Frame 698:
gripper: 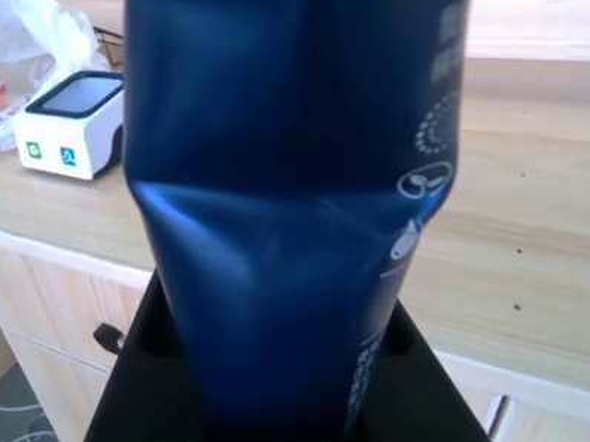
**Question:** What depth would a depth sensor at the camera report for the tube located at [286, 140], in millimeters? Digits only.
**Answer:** 48

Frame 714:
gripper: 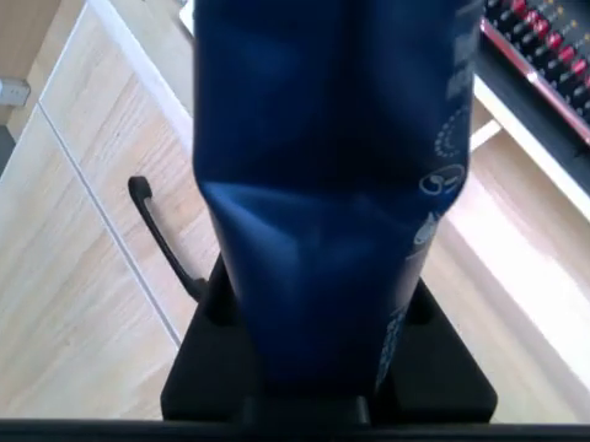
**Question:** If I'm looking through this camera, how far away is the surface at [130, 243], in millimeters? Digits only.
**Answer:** 361

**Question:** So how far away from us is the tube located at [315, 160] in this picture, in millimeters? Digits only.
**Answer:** 49

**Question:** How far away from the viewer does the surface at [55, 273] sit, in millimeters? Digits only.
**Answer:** 437

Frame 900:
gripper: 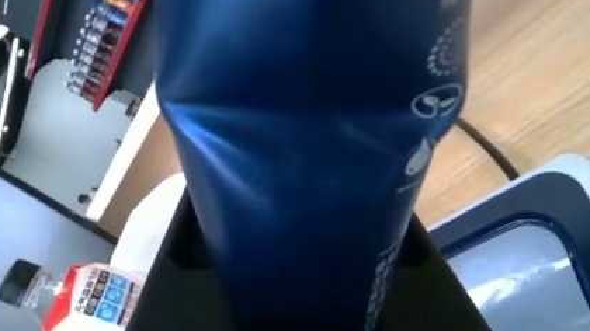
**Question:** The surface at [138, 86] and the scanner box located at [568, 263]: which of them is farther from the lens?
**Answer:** surface at [138, 86]

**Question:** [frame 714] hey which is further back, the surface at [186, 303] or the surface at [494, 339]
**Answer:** surface at [494, 339]

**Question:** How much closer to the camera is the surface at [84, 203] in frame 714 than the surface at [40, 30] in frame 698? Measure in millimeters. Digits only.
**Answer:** 254

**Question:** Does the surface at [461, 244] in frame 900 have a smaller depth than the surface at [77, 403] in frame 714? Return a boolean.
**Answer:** true

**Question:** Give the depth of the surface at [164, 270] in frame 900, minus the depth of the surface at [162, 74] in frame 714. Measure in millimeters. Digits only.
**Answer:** -260

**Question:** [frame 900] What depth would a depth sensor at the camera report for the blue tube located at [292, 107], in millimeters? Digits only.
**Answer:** 49

